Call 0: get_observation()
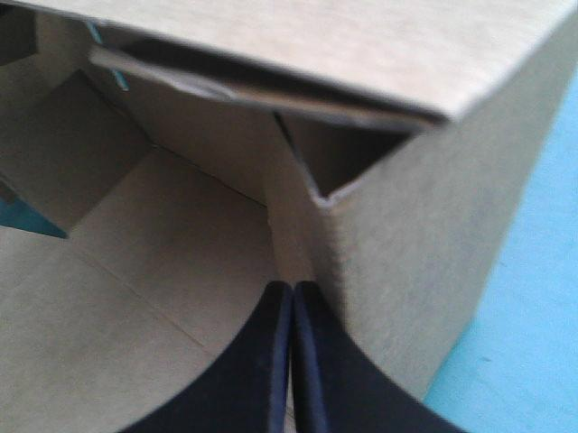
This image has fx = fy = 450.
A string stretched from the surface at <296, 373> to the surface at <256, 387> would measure 3 cm.
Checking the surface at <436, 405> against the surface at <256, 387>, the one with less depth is the surface at <256, 387>.
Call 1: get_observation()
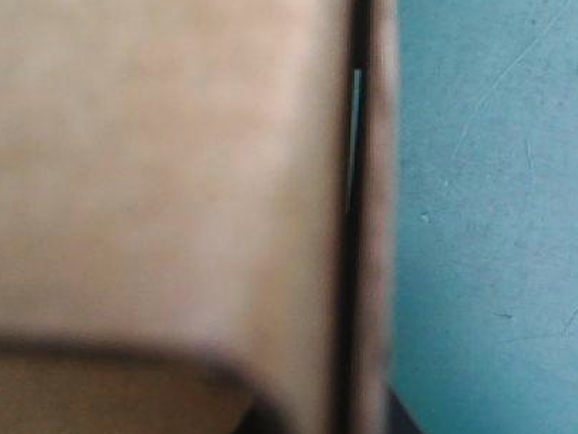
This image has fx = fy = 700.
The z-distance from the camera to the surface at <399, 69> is 30 cm.
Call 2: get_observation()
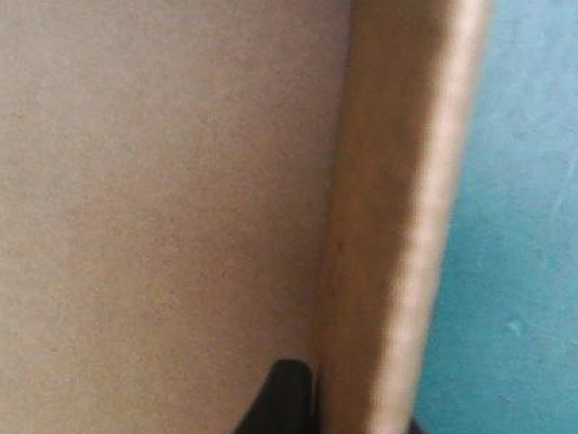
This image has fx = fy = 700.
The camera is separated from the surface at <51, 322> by 17 cm.
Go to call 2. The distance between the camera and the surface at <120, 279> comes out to 16 cm.
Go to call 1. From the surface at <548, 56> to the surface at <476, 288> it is 10 cm.
